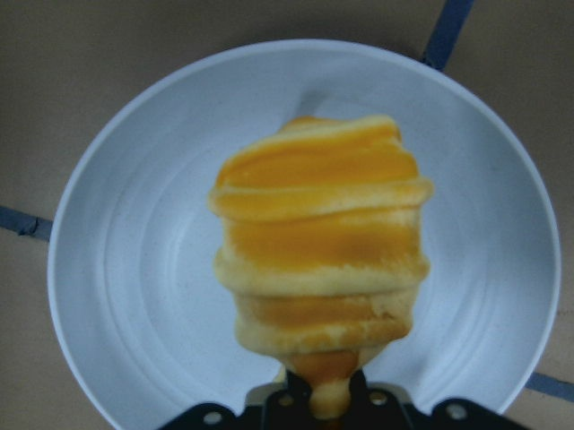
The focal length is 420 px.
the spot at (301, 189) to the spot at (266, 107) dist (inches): 2.4
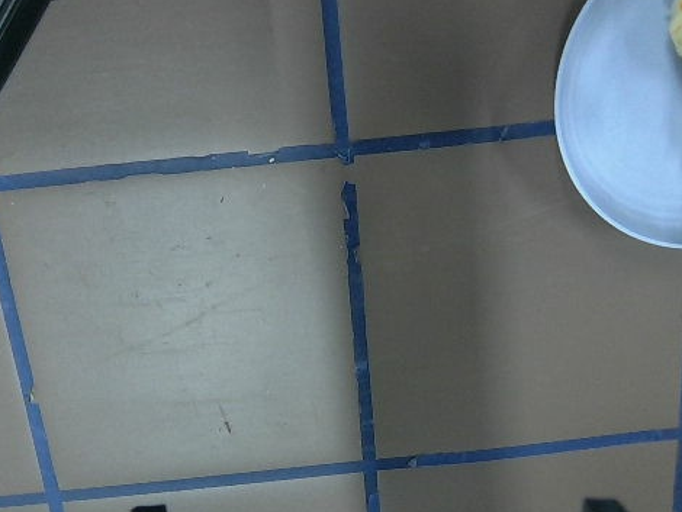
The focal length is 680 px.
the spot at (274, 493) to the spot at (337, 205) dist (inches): 9.3
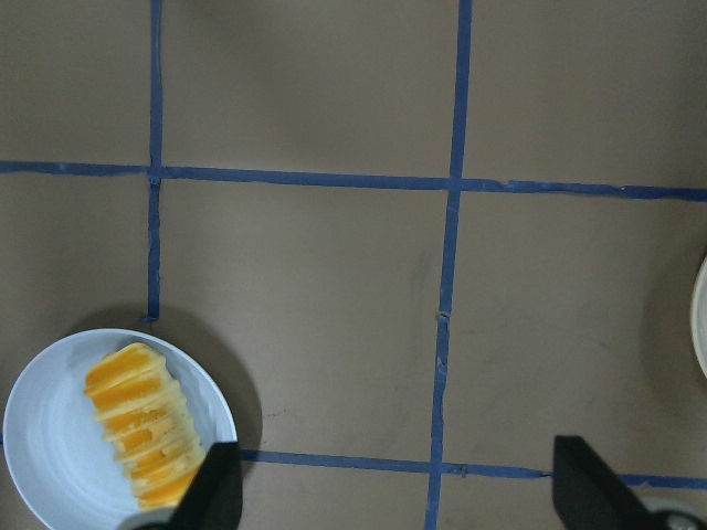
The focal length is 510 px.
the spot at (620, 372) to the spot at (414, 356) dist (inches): 6.6
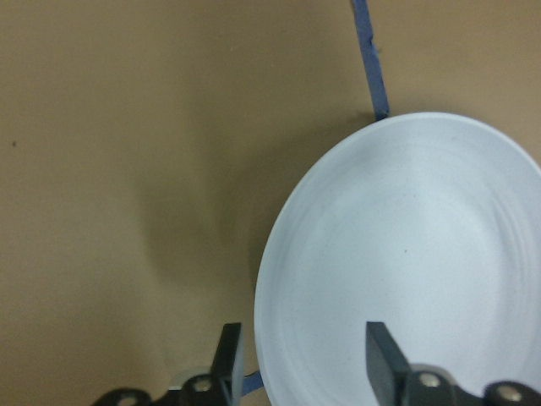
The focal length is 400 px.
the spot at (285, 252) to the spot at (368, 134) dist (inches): 3.0
